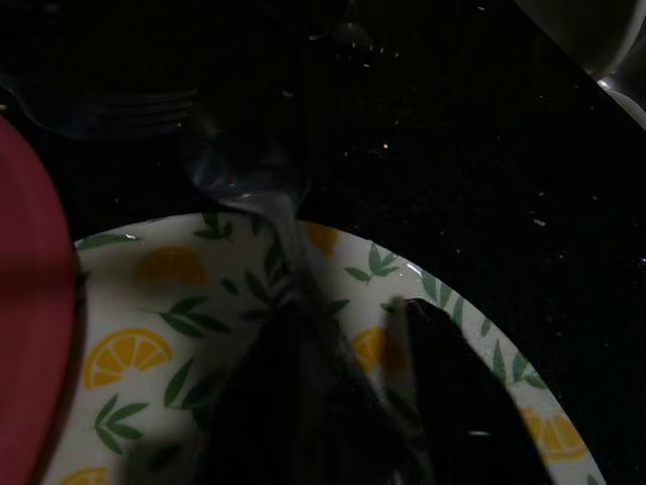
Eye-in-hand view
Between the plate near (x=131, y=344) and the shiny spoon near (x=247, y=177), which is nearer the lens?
The plate
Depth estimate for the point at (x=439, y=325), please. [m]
0.098m
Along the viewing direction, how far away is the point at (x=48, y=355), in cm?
9.4cm
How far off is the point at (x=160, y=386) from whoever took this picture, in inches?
3.9in
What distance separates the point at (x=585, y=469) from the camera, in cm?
11.3cm
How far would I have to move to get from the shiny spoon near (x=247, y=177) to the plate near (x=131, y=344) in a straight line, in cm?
5.8cm
